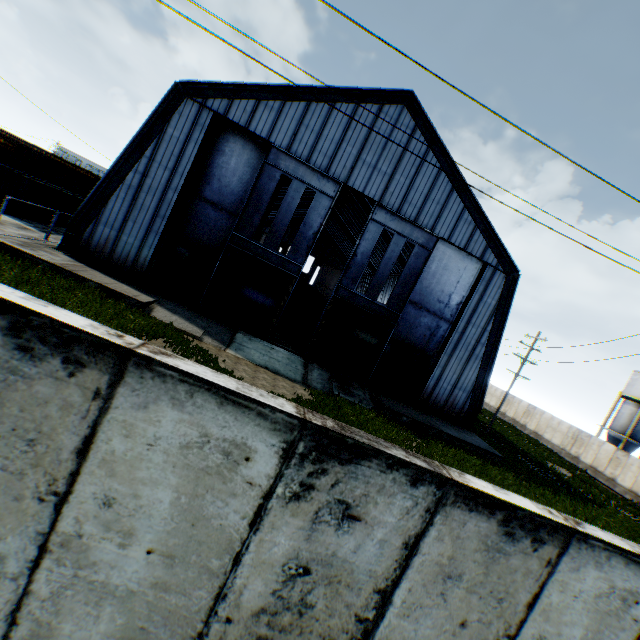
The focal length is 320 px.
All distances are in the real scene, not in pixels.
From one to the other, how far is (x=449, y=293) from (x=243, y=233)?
1354cm

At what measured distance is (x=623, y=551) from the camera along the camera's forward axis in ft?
8.98

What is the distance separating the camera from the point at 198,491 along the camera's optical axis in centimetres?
219

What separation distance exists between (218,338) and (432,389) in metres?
14.4

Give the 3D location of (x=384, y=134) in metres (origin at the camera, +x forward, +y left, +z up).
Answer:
(19.08, -3.85, 11.06)

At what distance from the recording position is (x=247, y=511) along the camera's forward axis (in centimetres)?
226

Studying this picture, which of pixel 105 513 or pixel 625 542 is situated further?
pixel 625 542

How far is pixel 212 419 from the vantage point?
2.14 metres

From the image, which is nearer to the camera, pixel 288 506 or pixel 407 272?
pixel 288 506

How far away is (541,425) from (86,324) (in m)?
48.1

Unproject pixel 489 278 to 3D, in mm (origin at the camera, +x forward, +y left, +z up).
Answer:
(21141, -11198, 2742)

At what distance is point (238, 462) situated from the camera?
2199 mm

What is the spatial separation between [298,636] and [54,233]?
30807mm

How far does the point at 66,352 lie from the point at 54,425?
48 cm

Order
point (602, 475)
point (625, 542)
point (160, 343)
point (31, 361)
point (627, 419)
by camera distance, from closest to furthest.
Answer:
point (31, 361) → point (625, 542) → point (160, 343) → point (602, 475) → point (627, 419)

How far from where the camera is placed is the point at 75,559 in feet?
7.05

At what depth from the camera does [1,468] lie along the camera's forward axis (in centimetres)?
201

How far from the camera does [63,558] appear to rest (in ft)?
7.01

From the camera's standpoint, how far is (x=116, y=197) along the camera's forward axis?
58.2ft

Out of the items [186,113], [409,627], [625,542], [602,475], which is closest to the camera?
[409,627]

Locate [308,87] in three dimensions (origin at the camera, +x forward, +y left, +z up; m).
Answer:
(17.86, 0.64, 12.98)

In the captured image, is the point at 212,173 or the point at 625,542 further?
the point at 212,173

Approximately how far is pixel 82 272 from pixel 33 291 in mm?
4362
